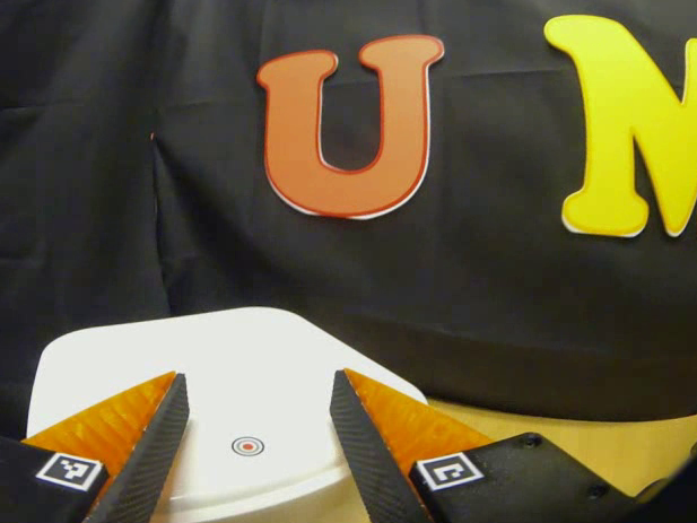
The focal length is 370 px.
Estimate the real-world distance between the surface at [380, 490] and the black wall cloth at pixel [0, 156]. Give it in centimeters. Round it. Return JSON.

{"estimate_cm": 78}

How far away from the viewer does the surface at [562, 334] sit? Give it in centimeters. Round it. Return JSON.

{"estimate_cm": 38}

By how much does the camera's distance to the black wall cloth at pixel [0, 156] exceed its distance to the surface at [380, 490]? Give it in centimeters. Round it. Return JSON.

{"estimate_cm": 32}

depth of the surface at [146, 107]
Give it in centimeters. Round it. Return JSON.

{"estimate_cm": 57}

